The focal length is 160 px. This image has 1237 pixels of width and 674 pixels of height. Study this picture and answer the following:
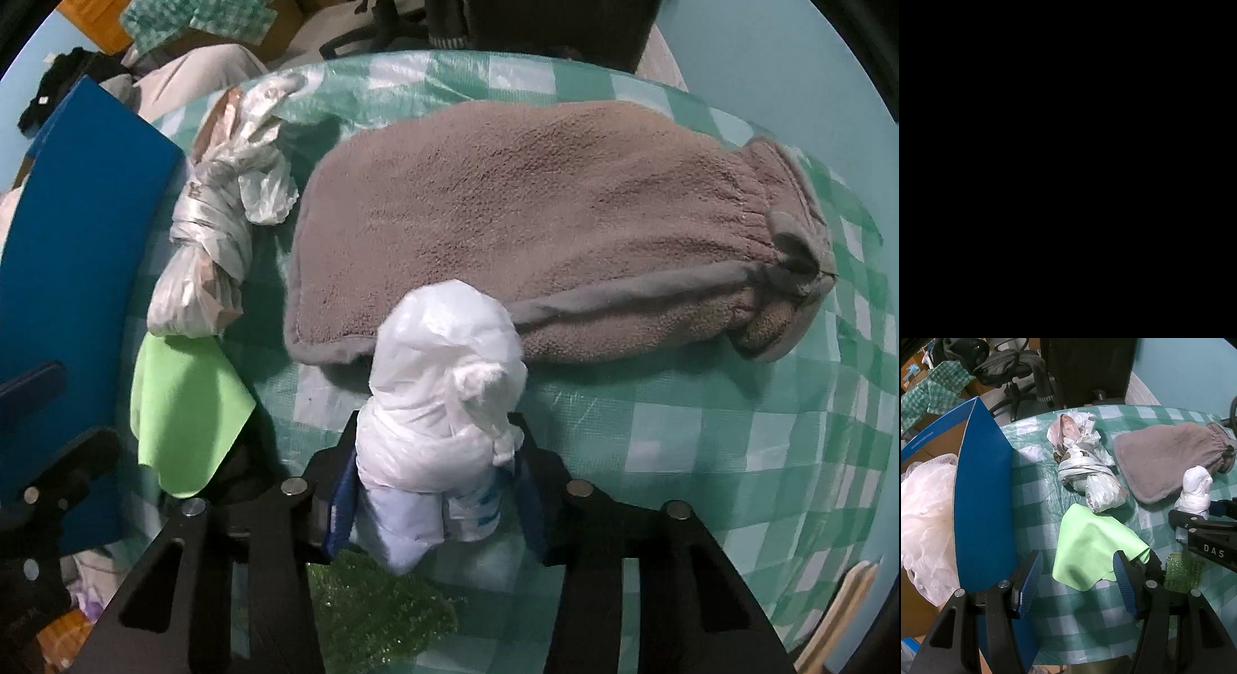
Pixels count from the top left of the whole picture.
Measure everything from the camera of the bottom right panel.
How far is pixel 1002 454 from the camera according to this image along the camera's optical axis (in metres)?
0.180

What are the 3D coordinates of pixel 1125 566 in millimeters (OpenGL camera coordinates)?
(35, -37, -89)

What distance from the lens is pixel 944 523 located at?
0.343ft

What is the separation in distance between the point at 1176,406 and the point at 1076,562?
28.98 inches

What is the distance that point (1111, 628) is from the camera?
0.487 ft

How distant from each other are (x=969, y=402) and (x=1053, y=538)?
0.606 feet

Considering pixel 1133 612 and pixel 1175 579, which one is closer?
pixel 1133 612

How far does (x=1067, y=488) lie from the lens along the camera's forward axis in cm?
19.7

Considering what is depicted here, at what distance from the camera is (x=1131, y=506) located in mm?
184

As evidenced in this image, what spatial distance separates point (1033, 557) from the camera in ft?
0.326

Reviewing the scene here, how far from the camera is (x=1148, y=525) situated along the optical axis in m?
0.177

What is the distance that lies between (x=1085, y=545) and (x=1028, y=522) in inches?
3.08

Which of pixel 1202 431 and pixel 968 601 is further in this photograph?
pixel 1202 431

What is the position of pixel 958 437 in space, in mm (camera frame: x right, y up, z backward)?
(-147, 92, -158)

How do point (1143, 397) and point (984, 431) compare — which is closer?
point (984, 431)

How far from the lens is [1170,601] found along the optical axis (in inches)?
2.29

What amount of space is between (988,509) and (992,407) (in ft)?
4.622
